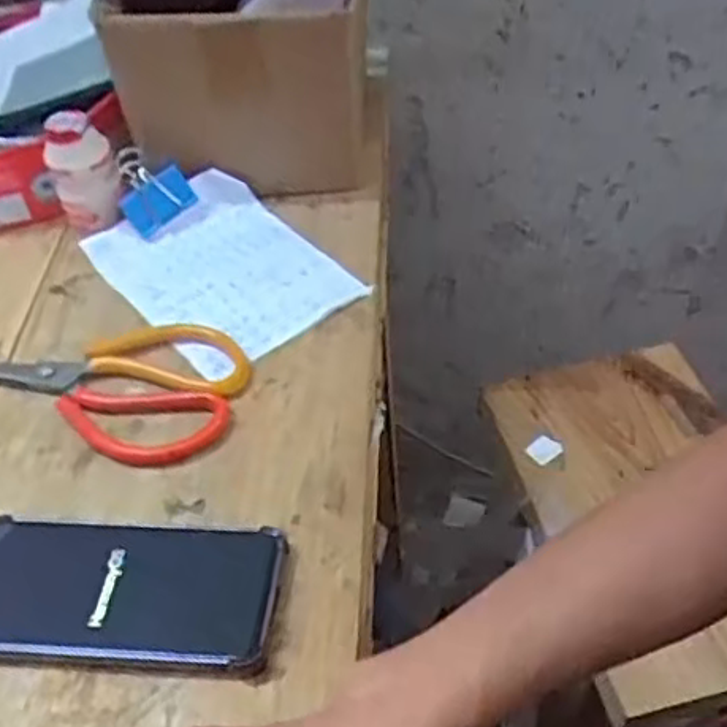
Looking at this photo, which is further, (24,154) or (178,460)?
(24,154)

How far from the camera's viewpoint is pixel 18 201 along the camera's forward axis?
0.69 meters

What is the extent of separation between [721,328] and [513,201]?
310mm

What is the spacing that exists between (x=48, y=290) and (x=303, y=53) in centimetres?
25.0

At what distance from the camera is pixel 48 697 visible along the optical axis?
0.42 m

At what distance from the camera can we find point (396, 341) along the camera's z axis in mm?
1112

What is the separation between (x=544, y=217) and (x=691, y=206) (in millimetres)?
160

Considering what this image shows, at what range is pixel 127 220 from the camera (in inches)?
26.74

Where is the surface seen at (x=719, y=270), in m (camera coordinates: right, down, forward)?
(0.408, -0.107, 0.996)

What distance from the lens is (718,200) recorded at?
93.6cm

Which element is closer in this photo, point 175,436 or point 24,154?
point 175,436

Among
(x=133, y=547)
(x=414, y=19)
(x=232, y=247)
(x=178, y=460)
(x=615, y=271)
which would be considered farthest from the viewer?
(x=615, y=271)

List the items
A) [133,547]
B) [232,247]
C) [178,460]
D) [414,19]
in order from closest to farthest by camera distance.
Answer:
[133,547] < [178,460] < [232,247] < [414,19]

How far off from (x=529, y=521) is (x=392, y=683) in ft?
1.27

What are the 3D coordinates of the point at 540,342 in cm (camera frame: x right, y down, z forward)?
(22.5, -2.6, 110.8)

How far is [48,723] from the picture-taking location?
0.41 metres

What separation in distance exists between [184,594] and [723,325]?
83.0cm

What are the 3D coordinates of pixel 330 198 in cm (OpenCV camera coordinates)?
(-2.6, -13.1, 71.0)

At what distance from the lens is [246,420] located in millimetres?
540

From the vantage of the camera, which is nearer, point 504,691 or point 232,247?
point 504,691

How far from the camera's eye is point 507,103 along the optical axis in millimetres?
929

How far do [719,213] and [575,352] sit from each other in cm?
25.9

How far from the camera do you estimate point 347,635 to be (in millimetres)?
423
